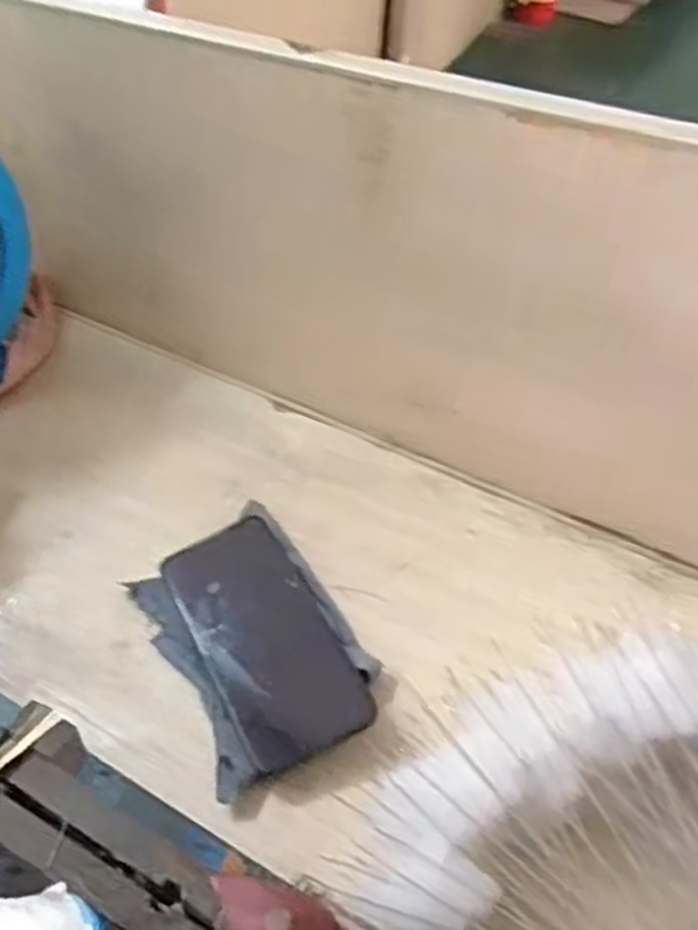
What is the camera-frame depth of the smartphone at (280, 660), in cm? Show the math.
Opposite edges: (219, 530), (328, 747)
Physical size across the view ≈ 14.8 cm
Size in the image = √((328 - 219)² + (747 - 530)²) = 243 px
Focal length ≈ 890 px
Depth = focal length × physical size / size in the image = 890 × 14.8 / 243 = 54.2 cm
